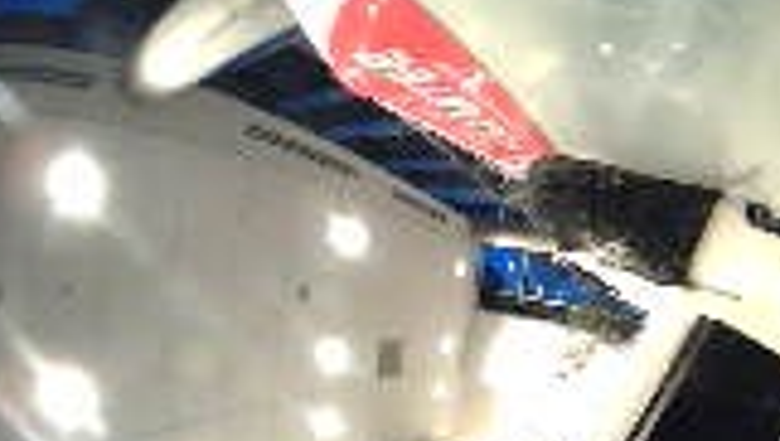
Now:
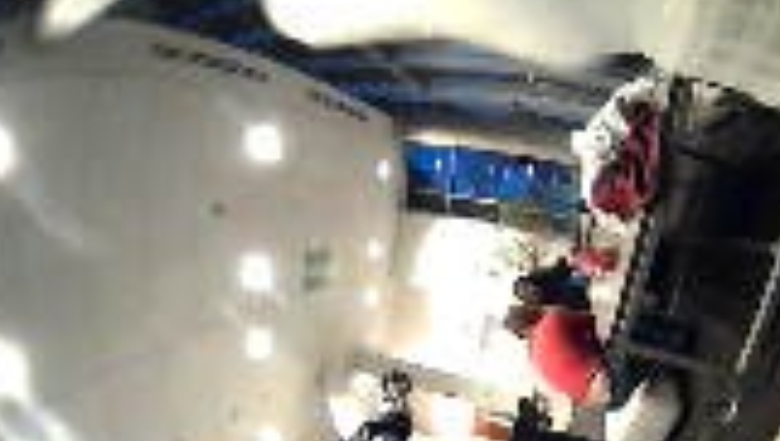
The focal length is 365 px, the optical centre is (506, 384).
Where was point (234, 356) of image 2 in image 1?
[301, 432]
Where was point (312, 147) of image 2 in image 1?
[392, 242]
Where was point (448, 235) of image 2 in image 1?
[518, 334]
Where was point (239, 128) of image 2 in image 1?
[324, 216]
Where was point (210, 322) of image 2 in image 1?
[281, 396]
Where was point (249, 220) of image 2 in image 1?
[328, 303]
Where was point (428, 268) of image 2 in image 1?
[497, 366]
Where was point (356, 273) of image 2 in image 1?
[427, 365]
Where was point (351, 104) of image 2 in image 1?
[432, 204]
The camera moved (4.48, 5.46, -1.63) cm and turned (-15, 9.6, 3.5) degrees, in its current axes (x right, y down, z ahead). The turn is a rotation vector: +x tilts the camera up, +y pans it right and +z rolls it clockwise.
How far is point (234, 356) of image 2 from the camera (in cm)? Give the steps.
Same point in image 1: (301, 432)
Lens distortion: too large to triangulate
Depth by eye ≈ 353.4 cm
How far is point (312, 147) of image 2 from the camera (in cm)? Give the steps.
Same point in image 1: (392, 242)
Lens distortion: too large to triangulate
Depth by eye ≈ 374.5 cm
